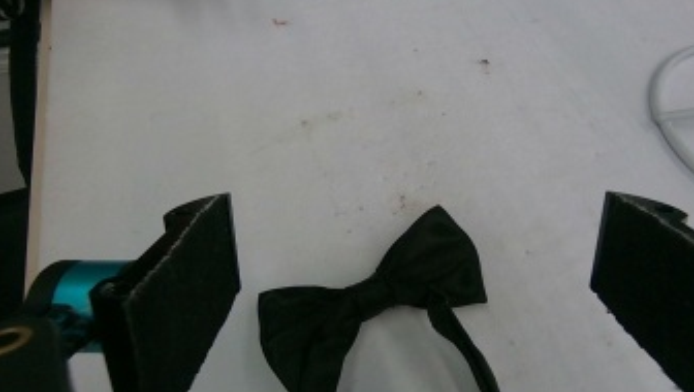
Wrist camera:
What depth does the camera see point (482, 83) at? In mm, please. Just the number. 266
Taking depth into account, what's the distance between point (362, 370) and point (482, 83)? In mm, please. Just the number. 178
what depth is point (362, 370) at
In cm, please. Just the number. 18.3
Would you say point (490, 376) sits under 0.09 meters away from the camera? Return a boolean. false
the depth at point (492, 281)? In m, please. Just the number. 0.202
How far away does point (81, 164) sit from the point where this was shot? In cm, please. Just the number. 24.5
